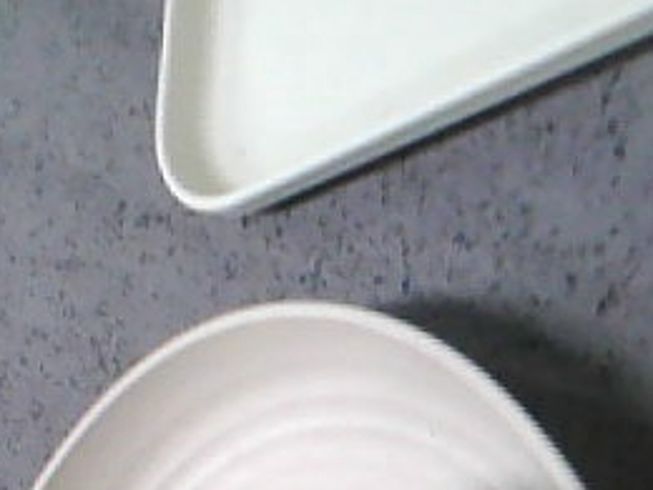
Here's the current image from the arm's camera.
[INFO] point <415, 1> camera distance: 27.0 cm.
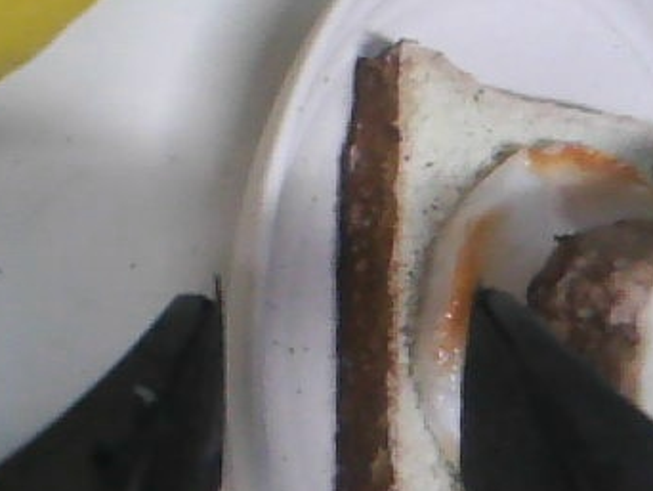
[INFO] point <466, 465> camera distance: 12.3 cm.
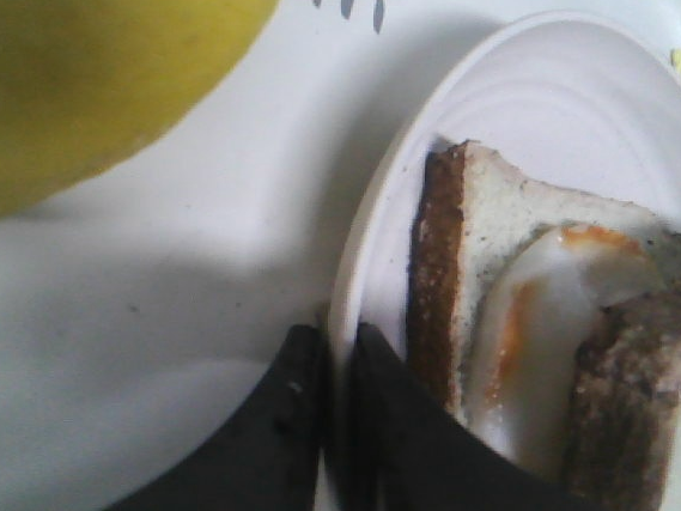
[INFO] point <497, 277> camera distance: 15.1 cm.
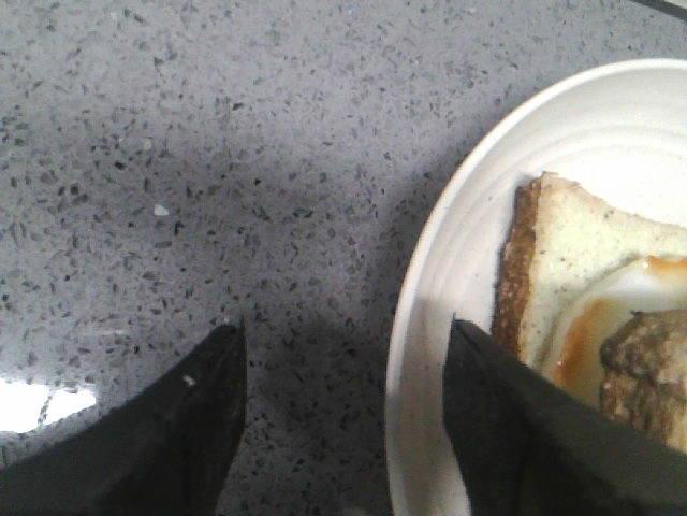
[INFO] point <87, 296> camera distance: 12.6 cm.
